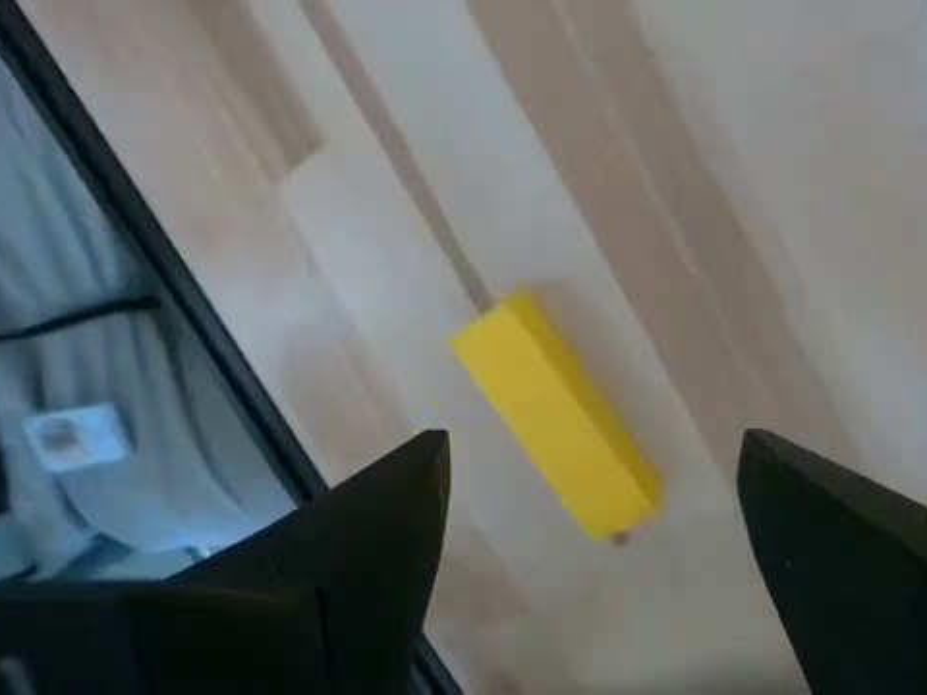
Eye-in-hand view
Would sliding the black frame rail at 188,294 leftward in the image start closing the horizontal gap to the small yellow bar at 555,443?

no

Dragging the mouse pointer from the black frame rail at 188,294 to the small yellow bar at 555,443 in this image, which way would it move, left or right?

right

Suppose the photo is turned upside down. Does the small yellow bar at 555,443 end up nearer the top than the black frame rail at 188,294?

yes

